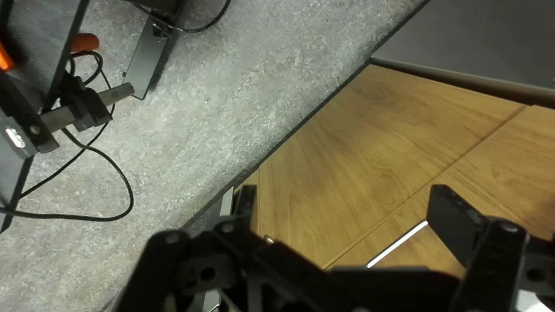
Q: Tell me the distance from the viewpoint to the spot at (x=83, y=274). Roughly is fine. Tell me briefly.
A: Around 47 inches.
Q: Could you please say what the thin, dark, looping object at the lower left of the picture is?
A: It is a black cable lying on the grey floor.
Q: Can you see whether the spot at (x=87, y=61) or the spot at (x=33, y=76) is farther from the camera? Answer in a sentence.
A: The spot at (x=87, y=61) is the farther one.
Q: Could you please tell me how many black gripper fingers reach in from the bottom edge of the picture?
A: Two gripper fingers
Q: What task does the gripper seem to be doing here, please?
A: It seems to be reaching for a handle on a wooden front, perhaps to pull it open.
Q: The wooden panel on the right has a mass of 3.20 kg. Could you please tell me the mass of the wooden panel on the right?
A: 3.20 kg
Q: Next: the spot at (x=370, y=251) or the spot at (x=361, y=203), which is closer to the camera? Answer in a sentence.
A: The spot at (x=370, y=251) sits closer.
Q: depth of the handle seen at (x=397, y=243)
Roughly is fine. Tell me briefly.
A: 15 inches.
